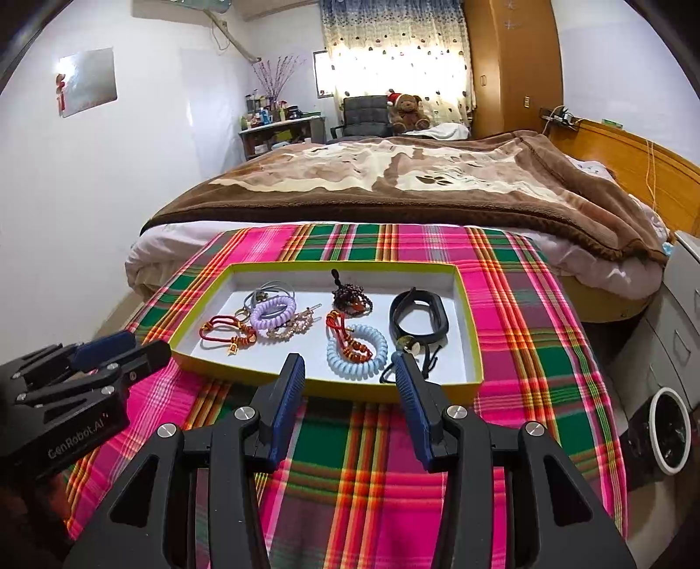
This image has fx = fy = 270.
Along the viewing direction, how far away is point (509, 396)? (in meters) Answer in a sentence.
Answer:
The distance between the lens and point (509, 396) is 0.18m.
distance from point (372, 101) to point (563, 300)? (in meters) Tell me briefly.
Answer:
Straight-line distance, point (372, 101) to point (563, 300): 2.47m.
How far is point (297, 446) from where the picture was taken? (in meters) Answer in a sentence.
Answer:
The image puts point (297, 446) at a depth of 0.17m.
What depth does the camera see point (372, 101) at? (in meters) Answer in a sentence.
Answer:
The camera sees point (372, 101) at a depth of 1.99m.
Would you say point (275, 77) sits under 5m away from the camera?
Answer:
yes
How far is point (509, 396) away from point (297, 446)? (in meters) Answer in a sentence.
Answer:
Measured point to point, point (509, 396) and point (297, 446) are 0.17m apart.
